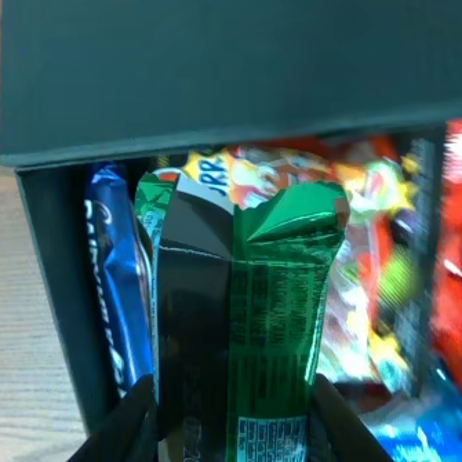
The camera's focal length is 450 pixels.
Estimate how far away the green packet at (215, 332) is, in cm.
7.8
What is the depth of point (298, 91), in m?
0.16
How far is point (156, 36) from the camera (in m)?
0.17
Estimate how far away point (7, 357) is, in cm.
30.2
